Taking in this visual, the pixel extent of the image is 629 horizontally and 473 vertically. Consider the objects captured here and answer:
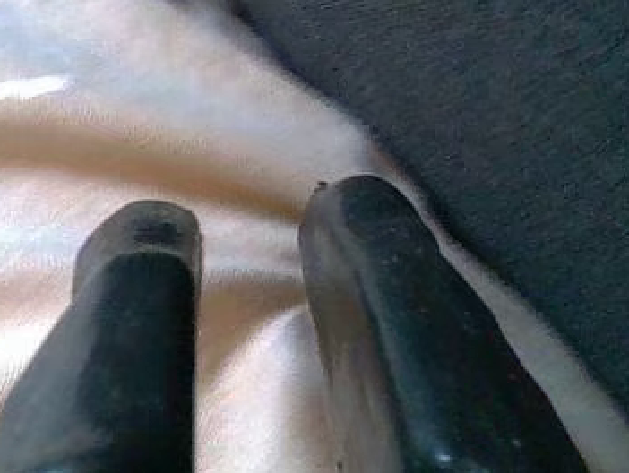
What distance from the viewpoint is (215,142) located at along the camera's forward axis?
5.22 inches

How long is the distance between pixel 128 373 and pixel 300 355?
0.053 meters

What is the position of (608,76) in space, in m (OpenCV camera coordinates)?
(0.045, -0.025, 0.115)

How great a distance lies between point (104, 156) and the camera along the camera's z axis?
0.123 meters

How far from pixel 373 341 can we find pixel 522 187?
0.077 metres

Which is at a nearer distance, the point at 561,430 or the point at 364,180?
the point at 561,430

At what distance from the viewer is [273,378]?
0.109 metres

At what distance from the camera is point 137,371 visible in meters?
0.061

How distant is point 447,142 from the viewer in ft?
0.460

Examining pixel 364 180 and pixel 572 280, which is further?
pixel 572 280

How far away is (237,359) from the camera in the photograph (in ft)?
0.359

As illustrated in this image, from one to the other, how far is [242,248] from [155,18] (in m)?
0.068

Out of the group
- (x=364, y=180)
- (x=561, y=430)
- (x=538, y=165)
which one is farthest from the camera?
(x=538, y=165)

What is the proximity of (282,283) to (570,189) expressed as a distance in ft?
0.174

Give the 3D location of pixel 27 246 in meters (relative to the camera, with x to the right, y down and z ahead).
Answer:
(-0.046, 0.002, 0.111)

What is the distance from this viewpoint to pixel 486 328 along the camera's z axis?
6.9 centimetres

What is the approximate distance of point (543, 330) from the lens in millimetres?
148

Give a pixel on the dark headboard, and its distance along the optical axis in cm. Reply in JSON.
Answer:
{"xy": [520, 13], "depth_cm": 11.9}
